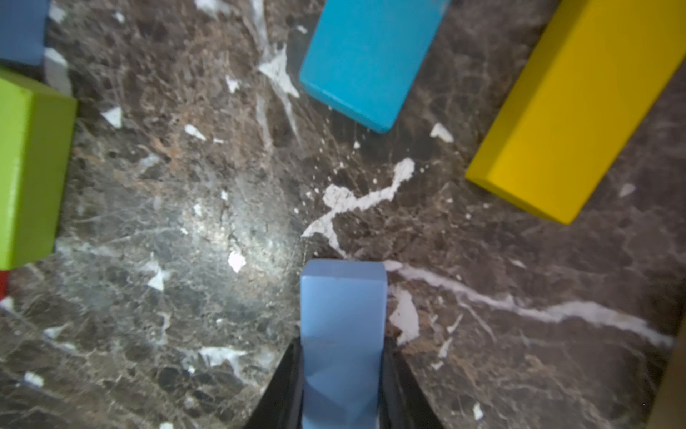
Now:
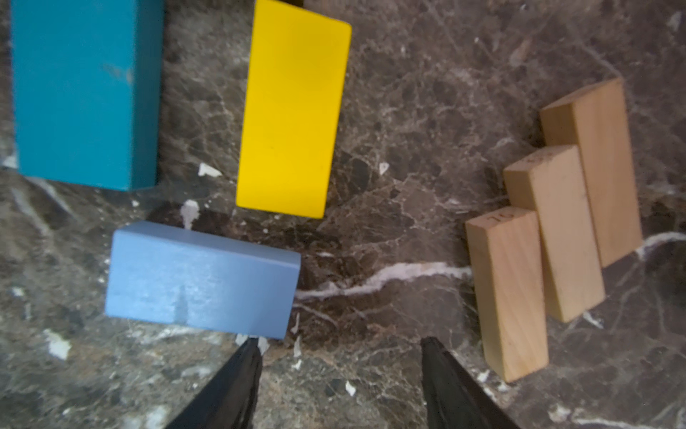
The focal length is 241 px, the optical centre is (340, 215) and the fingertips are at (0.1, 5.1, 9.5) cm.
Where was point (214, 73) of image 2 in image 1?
[491, 29]
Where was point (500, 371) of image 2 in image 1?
out of view
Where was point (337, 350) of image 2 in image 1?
[484, 367]
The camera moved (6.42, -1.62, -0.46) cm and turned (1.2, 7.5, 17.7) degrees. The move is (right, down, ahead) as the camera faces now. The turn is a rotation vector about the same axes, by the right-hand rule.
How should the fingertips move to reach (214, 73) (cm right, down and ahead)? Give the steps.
In image 1: (491, 29)
Lens distortion: small
Without the rotation = (491, 29) rotated by (-1.2, -7.5, -17.7) degrees = (392, 17)
Disparity in x = 392 - 214 = 178 px
Pixels from centre = 392 - 340 = 52 px
Depth = (focal length * move right - pixels from centre * move ahead) / disparity = (241 * 6.42 - 52 * (-0.46)) / 178 = (1547.22 - (-23.92)) / 178 = 1571.14 / 178 = 8.8 cm
Right of the camera: about -4.6 cm
Down from the camera: about -4.8 cm
From the fingertips = (right, down, depth) - fingertips = (-4.6, -4.8, 8.8) - (0.1, 5.1, 9.5) = (-4.7, -9.9, -0.7) cm
Between the fingers? no
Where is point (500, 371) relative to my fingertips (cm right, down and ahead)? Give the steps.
In image 1: out of view, so can't triangulate
Depth by eye: about 11.8 cm
Right of the camera: about 7.9 cm
Down from the camera: about 7.1 cm
From the fingertips = (right, down, depth) - fingertips = (7.9, 7.1, 11.8) - (0.1, 5.1, 9.5) = (7.8, 2.0, 2.3) cm
Between the fingers? no
